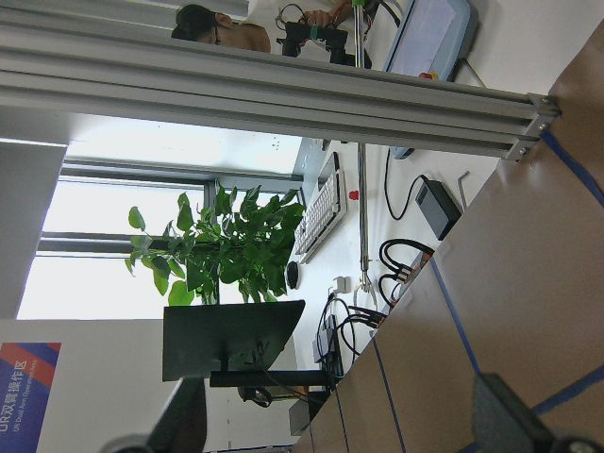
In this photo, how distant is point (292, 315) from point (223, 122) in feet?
2.44

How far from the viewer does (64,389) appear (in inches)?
92.27

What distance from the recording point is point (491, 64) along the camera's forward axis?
64.0 centimetres

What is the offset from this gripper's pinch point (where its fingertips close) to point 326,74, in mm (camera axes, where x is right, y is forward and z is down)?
(7, 205, -185)

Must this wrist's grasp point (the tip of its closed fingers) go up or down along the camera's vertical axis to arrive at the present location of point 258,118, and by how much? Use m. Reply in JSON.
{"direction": "up", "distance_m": 0.152}

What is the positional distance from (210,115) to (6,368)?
8.651 feet

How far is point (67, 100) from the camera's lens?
1.122 ft

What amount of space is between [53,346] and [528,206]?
2711 millimetres

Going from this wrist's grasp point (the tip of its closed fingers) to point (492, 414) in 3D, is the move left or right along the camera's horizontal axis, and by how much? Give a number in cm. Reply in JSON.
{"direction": "right", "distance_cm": 4.4}

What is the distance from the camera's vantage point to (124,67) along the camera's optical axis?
0.33 meters

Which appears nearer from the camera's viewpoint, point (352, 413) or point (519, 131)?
point (519, 131)

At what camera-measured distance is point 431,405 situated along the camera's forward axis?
0.62 meters

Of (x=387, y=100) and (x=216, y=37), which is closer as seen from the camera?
(x=387, y=100)

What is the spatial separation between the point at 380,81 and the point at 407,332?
0.44 m

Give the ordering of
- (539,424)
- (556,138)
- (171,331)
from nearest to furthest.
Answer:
1. (539,424)
2. (556,138)
3. (171,331)

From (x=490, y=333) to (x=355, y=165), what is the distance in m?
0.68

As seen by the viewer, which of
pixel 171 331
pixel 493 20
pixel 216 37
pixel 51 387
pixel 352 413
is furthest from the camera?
pixel 51 387

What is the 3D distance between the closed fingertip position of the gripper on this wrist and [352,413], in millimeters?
798

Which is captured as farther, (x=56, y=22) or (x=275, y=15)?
(x=275, y=15)

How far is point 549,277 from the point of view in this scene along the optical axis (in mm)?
430

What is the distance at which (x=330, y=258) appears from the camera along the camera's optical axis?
1.27 m

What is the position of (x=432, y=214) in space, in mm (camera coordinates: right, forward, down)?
(210, 717, -19)

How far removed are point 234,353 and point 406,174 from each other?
648mm

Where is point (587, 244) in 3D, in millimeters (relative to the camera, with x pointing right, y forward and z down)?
(254, 392, 17)

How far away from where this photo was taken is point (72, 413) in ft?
7.46

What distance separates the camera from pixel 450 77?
714mm

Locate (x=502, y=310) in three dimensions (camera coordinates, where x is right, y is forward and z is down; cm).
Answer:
(22.2, 49.1, 9.5)
